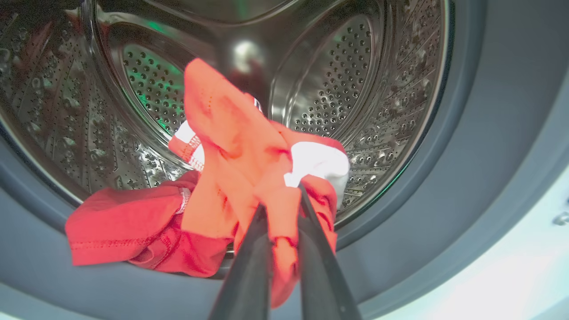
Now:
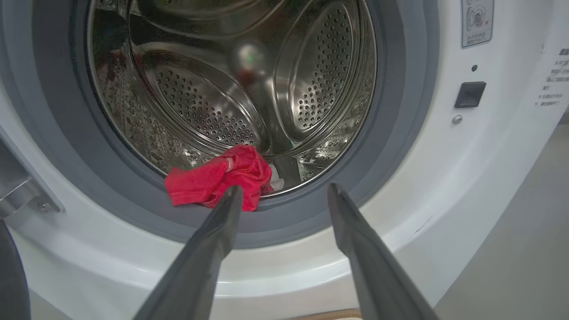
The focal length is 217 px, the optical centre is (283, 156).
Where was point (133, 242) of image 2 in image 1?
out of view
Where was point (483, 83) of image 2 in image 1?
out of view
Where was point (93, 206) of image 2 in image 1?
out of view
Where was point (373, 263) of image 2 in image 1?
on the gripper
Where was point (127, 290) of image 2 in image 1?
out of view
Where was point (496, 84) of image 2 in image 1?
out of view
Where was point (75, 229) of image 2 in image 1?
out of view
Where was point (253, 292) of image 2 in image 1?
out of view
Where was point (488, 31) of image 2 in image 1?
out of view
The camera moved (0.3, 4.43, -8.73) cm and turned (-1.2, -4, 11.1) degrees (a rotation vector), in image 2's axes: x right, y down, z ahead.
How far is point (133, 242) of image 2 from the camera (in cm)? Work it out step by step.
Match in image 1: out of view, so can't triangulate
Depth by eye: about 23.2 cm
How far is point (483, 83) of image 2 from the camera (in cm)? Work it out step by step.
Match in image 1: out of view, so can't triangulate
Depth by eye: about 16.8 cm
